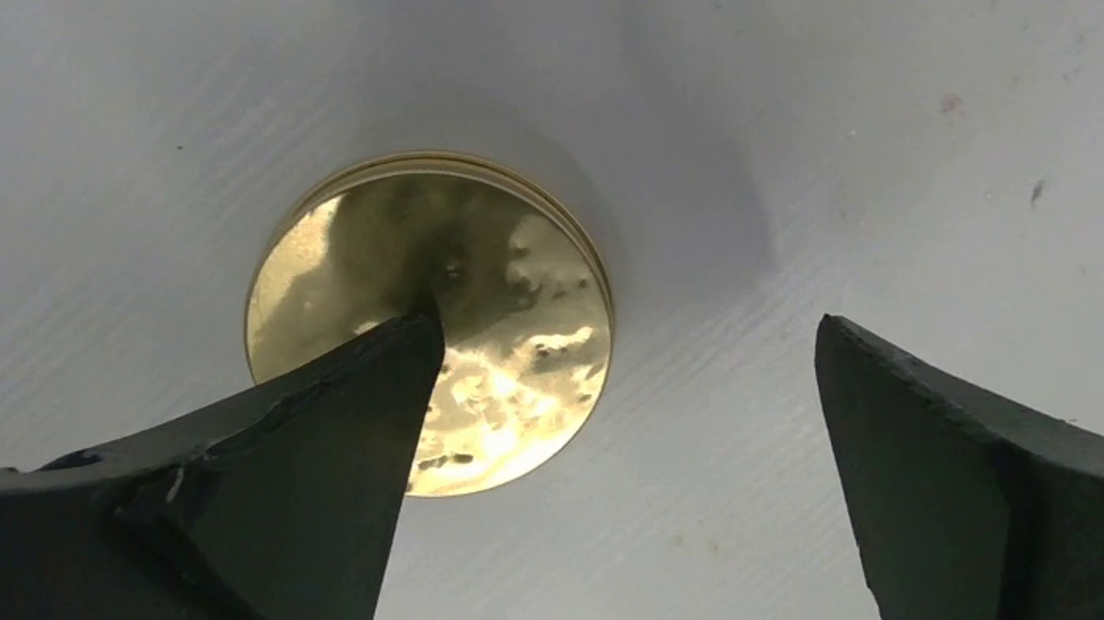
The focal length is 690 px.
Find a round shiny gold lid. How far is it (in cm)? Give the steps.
Pixel: (425, 224)
Opposite edges: (295, 210), (583, 420)
Apparent span = √((583 − 295)² + (420 − 210)²) = 356 px
True span ≈ 8.2 cm
Depth = focal length × true span / apparent span = 690 × 8.2 / 356 = 15.9 cm
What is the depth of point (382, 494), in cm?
12.0
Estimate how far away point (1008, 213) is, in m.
0.179
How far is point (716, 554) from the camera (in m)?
0.201
